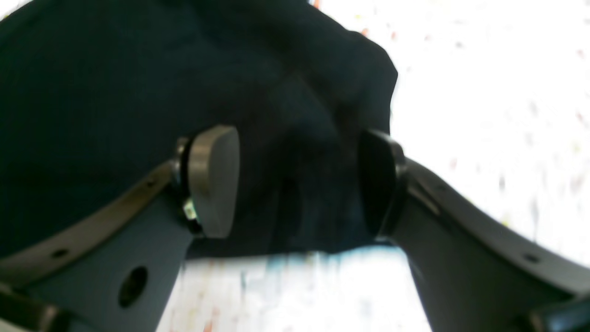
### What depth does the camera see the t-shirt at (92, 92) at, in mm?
195 millimeters.

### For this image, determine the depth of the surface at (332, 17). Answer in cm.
20.6 centimeters.

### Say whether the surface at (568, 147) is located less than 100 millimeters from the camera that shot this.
No.

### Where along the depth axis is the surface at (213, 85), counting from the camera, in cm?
19.6 centimeters.

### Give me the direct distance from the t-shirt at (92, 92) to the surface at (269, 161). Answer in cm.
14.9 centimeters.

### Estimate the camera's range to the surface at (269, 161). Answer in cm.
19.1 centimeters.

